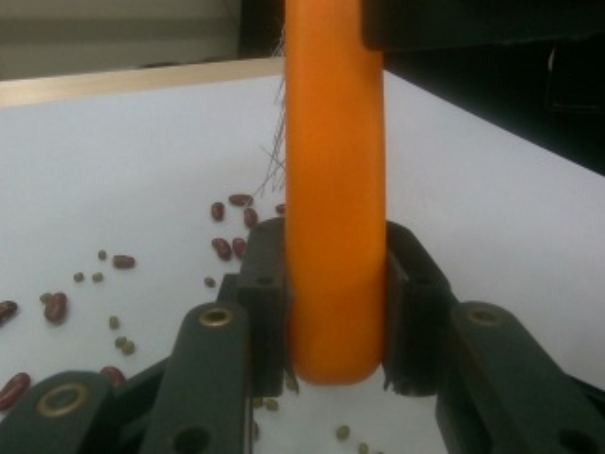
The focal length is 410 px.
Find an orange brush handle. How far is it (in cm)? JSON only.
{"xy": [335, 108], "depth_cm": 7.1}
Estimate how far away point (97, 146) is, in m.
0.297
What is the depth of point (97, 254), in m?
0.218
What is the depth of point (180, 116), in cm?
35.5
